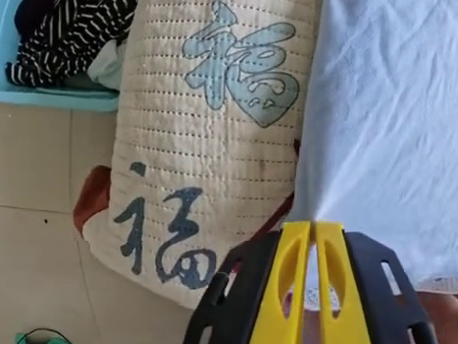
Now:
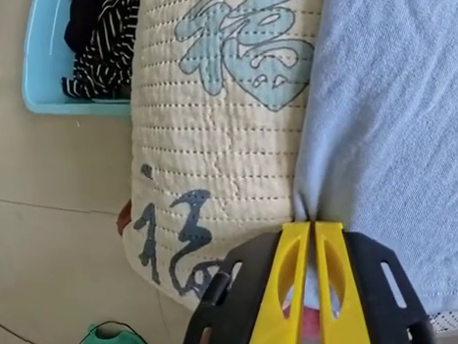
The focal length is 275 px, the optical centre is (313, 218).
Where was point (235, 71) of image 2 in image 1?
[235, 92]
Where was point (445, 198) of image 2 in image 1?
[392, 199]
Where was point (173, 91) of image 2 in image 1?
[177, 101]
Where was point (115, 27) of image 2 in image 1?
[70, 14]
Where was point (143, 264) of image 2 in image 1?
[124, 255]
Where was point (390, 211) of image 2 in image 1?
[359, 210]
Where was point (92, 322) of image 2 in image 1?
[20, 331]
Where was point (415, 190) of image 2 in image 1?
[371, 193]
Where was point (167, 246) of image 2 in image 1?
[155, 236]
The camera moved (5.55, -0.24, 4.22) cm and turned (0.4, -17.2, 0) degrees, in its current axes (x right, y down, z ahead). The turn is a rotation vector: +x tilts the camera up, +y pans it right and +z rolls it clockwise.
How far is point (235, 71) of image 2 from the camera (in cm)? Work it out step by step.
Match in image 1: (235, 92)
Lens distortion: too large to triangulate
Estimated depth ≈ 16.5 cm
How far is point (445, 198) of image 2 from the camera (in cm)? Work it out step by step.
Match in image 1: (392, 199)
Lens distortion: too large to triangulate
Estimated depth ≈ 18.1 cm
